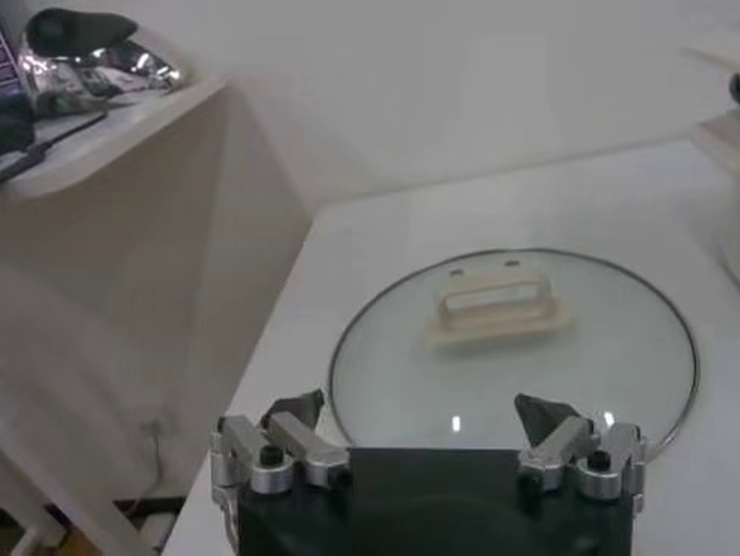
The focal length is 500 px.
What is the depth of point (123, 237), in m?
0.793
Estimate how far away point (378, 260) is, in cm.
56.2
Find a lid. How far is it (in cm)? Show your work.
Pixel: (539, 324)
Endpoints: (340, 342), (696, 358)
Apparent size = √((696 - 340)² + (358 - 342)²) = 356 px
Physical size ≈ 28.1 cm
Depth = focal length × physical size / apparent size = 500 × 28.1 / 356 = 39.5 cm
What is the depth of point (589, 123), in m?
0.641
